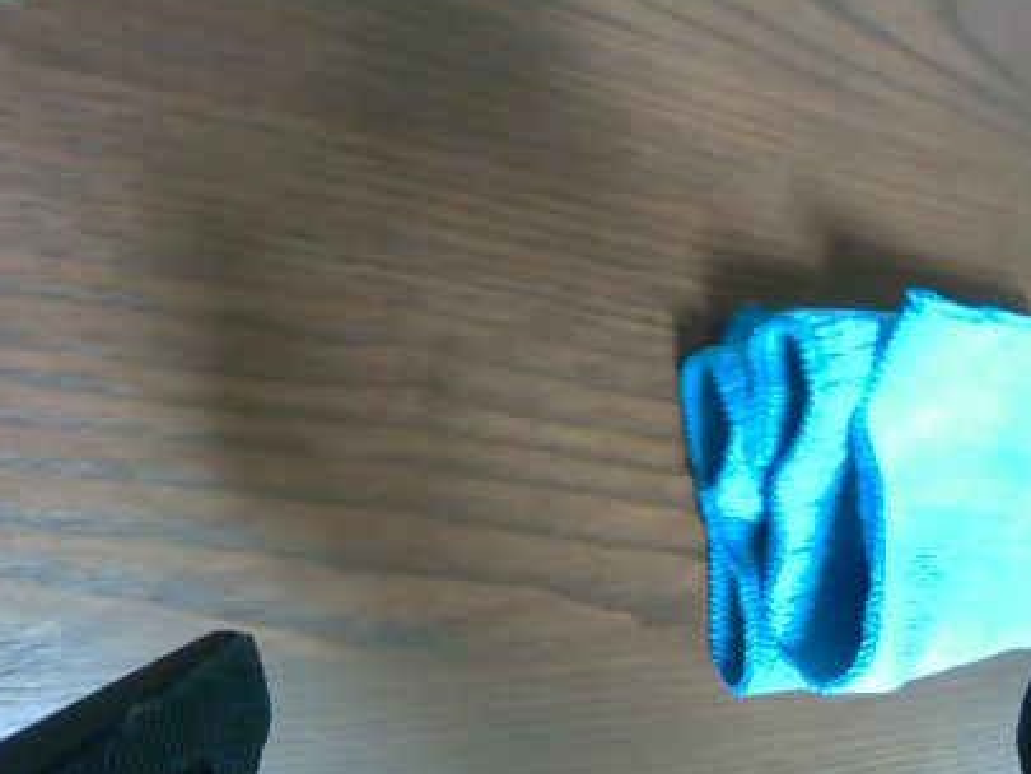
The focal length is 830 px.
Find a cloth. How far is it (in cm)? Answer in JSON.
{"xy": [889, 429], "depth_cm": 24.5}
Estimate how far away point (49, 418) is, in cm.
19.0
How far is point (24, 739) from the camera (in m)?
0.066
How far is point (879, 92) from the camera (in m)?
0.319
